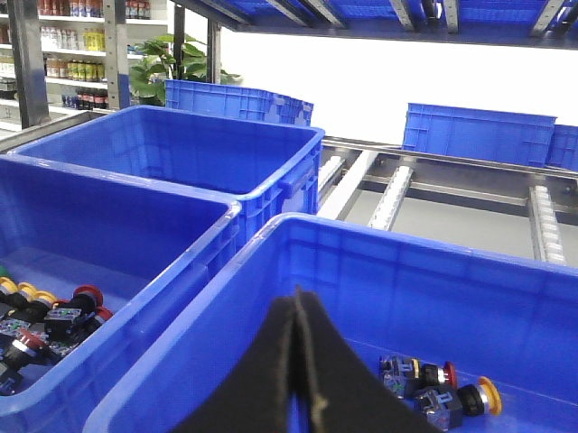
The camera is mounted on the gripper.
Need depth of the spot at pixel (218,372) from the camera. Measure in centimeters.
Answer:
41.6 centimeters
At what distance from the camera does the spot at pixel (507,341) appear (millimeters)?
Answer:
479 millimeters
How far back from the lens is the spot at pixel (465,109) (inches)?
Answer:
55.7 inches
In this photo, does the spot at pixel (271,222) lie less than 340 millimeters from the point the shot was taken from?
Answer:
no
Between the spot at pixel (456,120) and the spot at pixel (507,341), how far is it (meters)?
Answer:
1.085 meters
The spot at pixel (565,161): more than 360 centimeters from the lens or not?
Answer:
no
